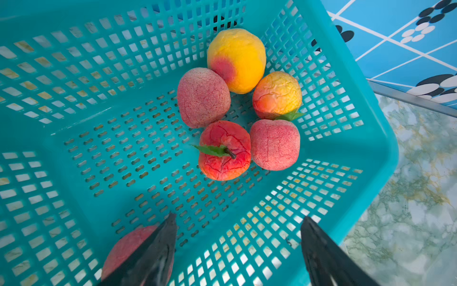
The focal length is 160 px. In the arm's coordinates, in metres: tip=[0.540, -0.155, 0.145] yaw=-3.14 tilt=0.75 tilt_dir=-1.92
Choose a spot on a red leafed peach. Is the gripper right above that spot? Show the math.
Red leafed peach: at (223, 150)
Where the gripper would land: (206, 196)
Offset right in the picture ≈ 0.008 m
Offset up in the picture ≈ 0.050 m
Picture right, in the arm's axes = (cos(yaw), sin(yaw)) = (cos(-3.14), sin(-3.14)) = (-1.000, -0.002)
Picture up, in the arm's axes = (-sin(yaw), cos(yaw)) = (0.002, -1.000)
Move = offset right × picture right + offset up × picture up = 0.008 × (-1.000, -0.002) + 0.050 × (0.002, -1.000) = (-0.008, -0.050) m
Goal = tip + move = (0.540, -0.155) + (-0.008, -0.050) = (0.532, -0.205) m
Distance to move = √((-0.008)² + (-0.050)²) = 0.051 m
Lined up (within 0.02 m)? 0.051 ≥ 0.02, so no
